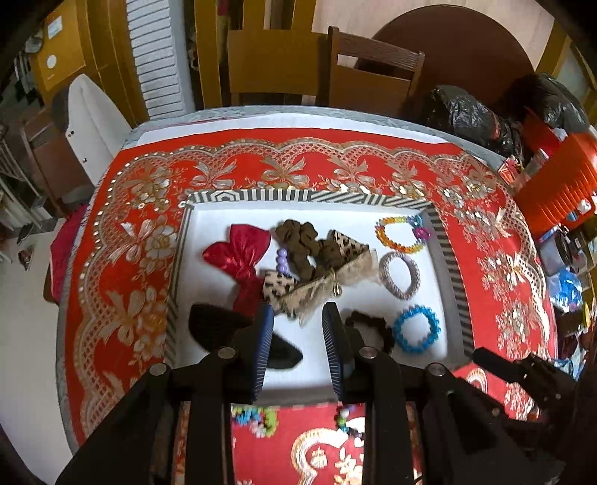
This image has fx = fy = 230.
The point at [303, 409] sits 0.190 m from the camera.
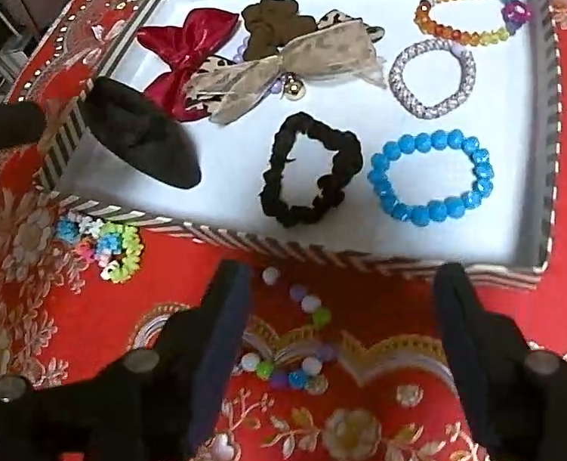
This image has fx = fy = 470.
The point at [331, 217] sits 0.251 m from the camera.
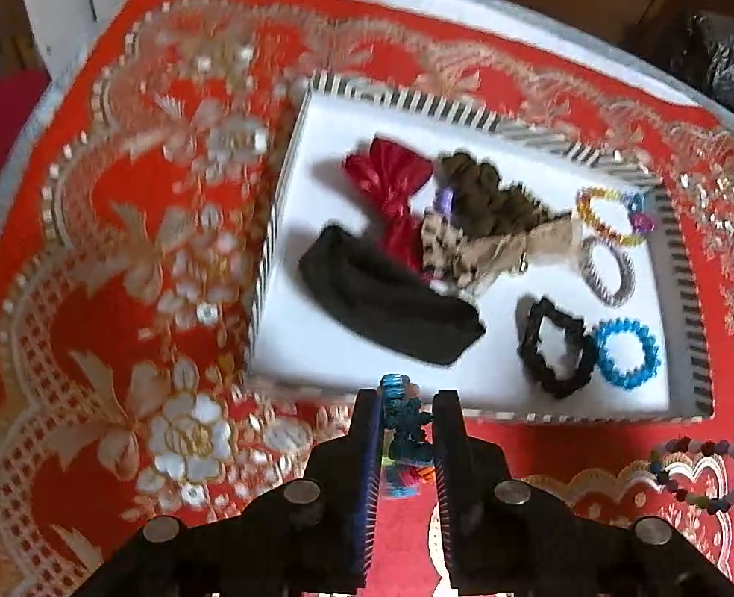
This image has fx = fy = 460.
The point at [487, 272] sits 0.283 m from the camera.
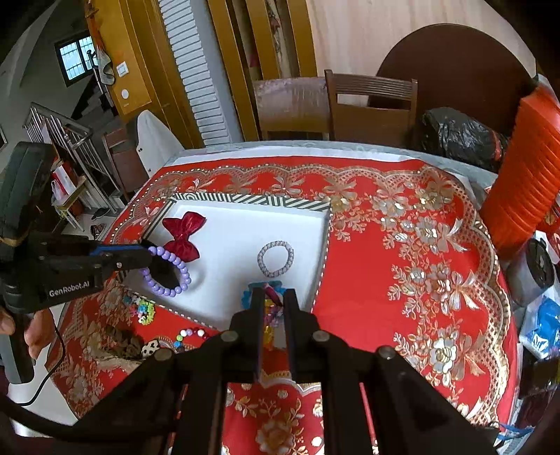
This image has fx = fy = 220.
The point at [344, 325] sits 0.242 m from the camera.
